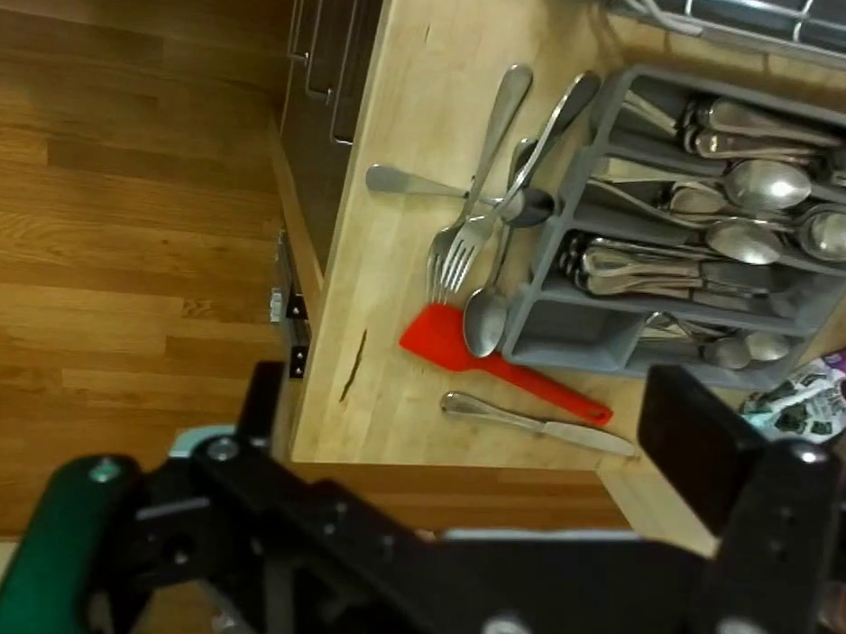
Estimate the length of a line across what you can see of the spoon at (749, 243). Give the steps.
Physical span ≈ 6.2 cm
Opposite edges: (708, 229), (781, 254)
Apparent span = √((781 - 708)² + (254 - 229)²) = 77 px
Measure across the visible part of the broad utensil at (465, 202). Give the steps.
Physical span ≈ 20.0 cm
Opposite edges: (430, 301), (516, 65)
Apparent span = √((516 - 430)² + (301 - 65)²) = 251 px
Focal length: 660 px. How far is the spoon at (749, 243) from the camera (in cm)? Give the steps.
Distance from the camera = focal length · physical span / apparent span = 660 · 6.2 / 77 = 53.1 cm
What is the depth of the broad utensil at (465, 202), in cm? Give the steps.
Distance from the camera = focal length · physical span / apparent span = 660 · 20.0 / 251 = 52.6 cm
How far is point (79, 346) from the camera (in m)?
1.60
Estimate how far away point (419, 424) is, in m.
0.66
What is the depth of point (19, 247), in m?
1.44
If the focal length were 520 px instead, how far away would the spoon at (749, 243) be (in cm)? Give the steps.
Distance from the camera = focal length · physical span / apparent span = 520 · 6.2 / 77 = 41.9 cm
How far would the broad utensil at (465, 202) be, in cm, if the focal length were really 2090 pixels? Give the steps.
Distance from the camera = focal length · physical span / apparent span = 2090 · 20.0 / 251 = 166.5 cm
